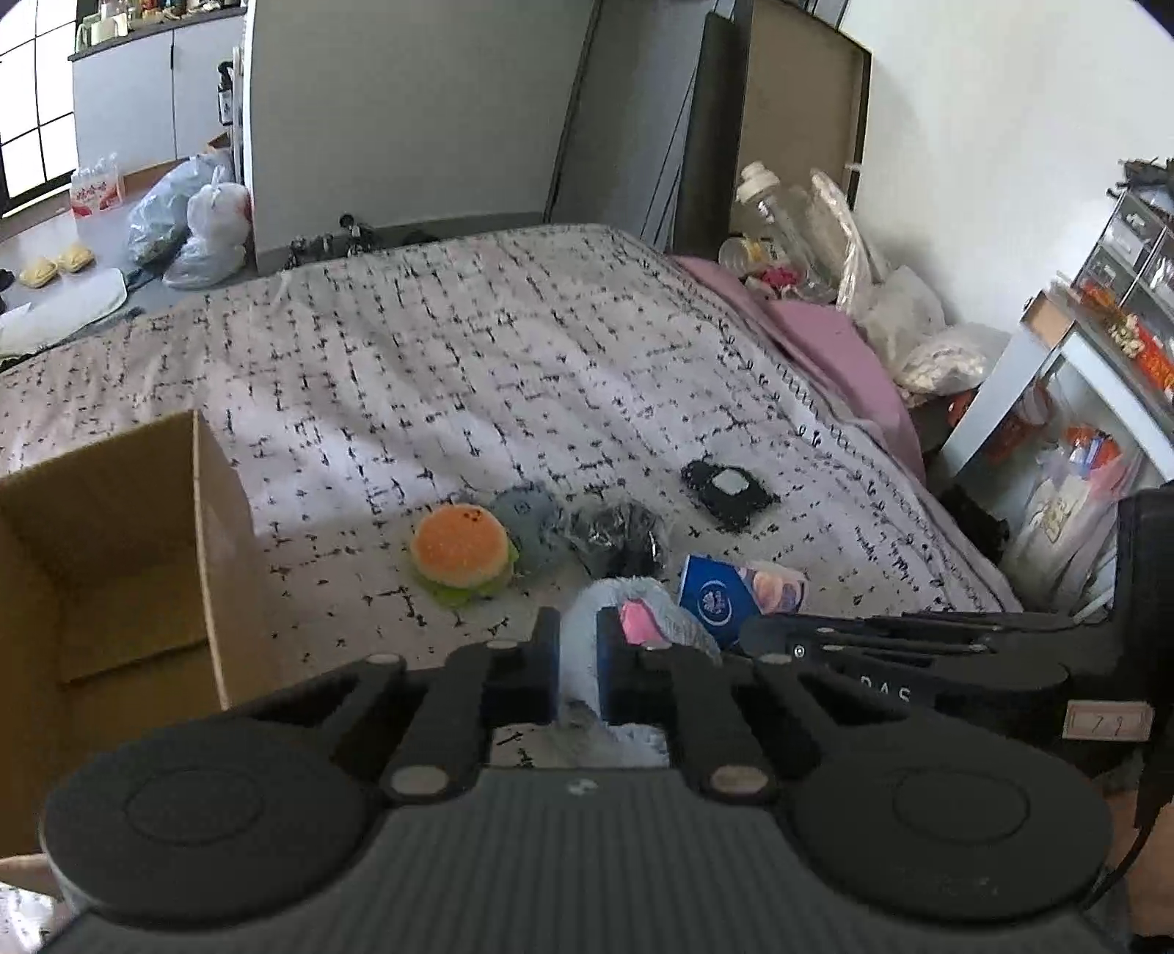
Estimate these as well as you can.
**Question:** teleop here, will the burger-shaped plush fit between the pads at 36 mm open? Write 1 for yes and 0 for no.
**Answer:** 0

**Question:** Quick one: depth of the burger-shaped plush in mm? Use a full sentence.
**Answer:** The distance from the camera to the burger-shaped plush is 285 mm.

